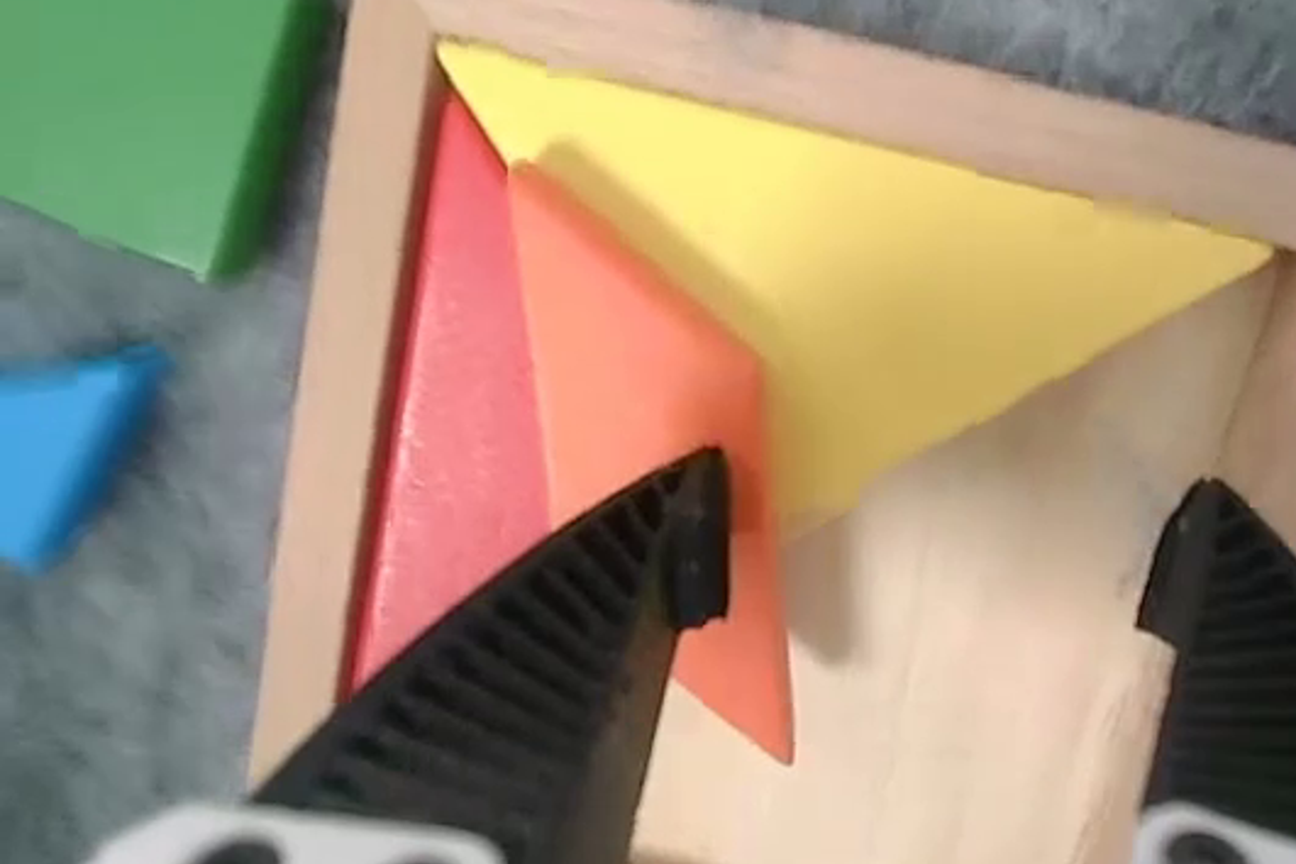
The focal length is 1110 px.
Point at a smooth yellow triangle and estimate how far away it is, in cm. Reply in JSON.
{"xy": [909, 289], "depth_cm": 12.6}
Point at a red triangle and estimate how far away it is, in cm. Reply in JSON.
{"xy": [464, 506], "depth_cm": 13.8}
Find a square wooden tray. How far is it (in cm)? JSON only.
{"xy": [979, 677], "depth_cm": 14.5}
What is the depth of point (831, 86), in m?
0.121
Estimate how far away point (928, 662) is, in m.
0.145
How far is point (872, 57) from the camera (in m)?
0.120
